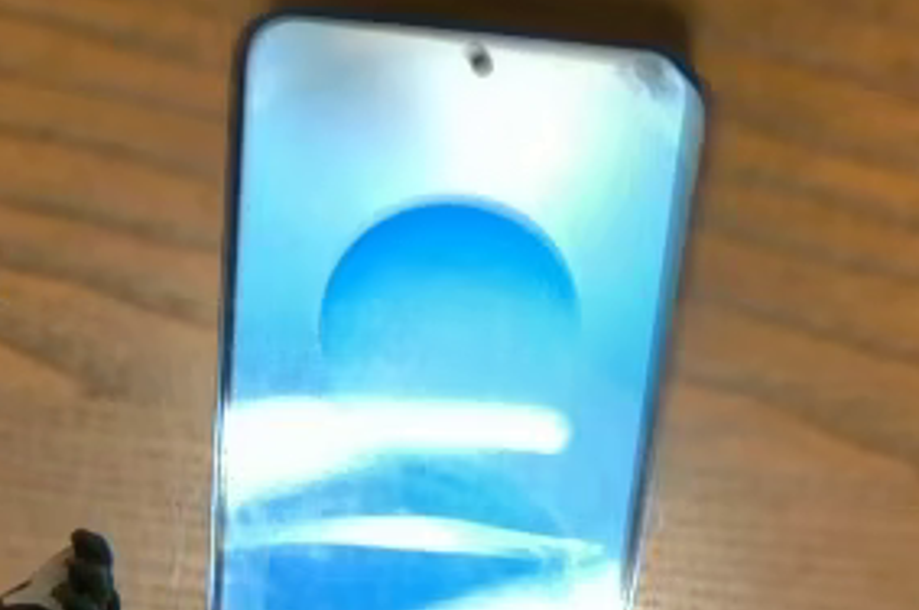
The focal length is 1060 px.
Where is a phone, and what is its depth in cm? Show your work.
Location: (459, 160)
Edge pixels: (219, 425), (647, 450)
Span in pixels = √((647 - 219)² + (450 - 425)²) = 429 px
Real span ≈ 7.5 cm
Depth = focal length × real span / span in pixels = 1060 × 7.5 / 429 = 18.5 cm
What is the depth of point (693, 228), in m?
0.190
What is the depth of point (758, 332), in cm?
19.6
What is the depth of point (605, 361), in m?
0.183
